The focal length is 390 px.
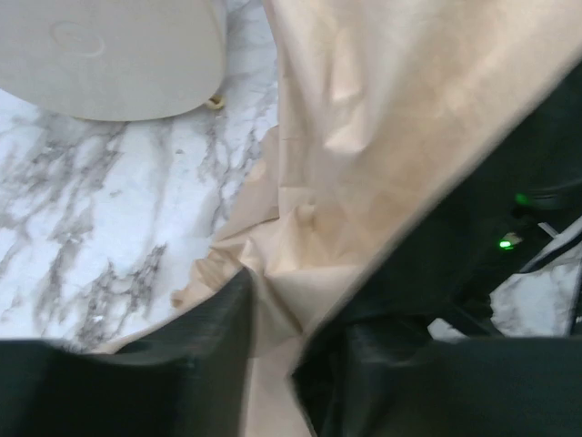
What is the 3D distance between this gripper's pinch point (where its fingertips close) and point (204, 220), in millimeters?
270

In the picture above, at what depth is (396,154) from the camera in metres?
0.11

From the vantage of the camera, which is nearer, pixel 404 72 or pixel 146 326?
pixel 404 72

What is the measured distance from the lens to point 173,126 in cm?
44.6

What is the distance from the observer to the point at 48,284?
396 mm

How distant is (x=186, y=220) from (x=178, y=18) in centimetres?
18.5

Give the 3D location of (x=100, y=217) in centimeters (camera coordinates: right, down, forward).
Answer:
(-19.6, -0.1, 41.6)

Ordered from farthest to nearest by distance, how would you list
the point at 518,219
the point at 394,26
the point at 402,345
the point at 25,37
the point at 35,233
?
the point at 35,233, the point at 25,37, the point at 518,219, the point at 394,26, the point at 402,345

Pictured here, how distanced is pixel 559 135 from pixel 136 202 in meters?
0.39

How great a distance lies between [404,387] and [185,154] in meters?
0.41

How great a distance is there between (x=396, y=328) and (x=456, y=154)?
49mm

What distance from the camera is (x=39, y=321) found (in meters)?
0.38

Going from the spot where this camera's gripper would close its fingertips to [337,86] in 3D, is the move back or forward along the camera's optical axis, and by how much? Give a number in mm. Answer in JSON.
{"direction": "back", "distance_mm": 43}

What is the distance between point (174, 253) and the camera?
0.39m

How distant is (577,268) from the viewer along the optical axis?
351 millimetres

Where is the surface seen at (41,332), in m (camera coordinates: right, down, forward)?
(-0.234, 0.107, 0.380)

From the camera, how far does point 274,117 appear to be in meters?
0.44

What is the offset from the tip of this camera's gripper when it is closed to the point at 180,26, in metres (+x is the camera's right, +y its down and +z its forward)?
(-0.087, -0.170, 0.163)

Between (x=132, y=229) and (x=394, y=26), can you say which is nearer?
(x=394, y=26)

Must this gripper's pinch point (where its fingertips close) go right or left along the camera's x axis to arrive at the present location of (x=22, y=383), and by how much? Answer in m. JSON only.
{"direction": "left", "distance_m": 0.025}

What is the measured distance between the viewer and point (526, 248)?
18.2 centimetres

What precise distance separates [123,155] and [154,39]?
15.5cm

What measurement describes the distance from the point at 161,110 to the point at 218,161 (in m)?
0.08

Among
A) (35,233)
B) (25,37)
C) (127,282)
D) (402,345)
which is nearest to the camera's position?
(402,345)

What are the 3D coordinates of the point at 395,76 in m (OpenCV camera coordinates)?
(0.026, -0.035, 0.098)

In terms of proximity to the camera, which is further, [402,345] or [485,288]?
[485,288]

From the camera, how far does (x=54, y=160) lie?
445mm
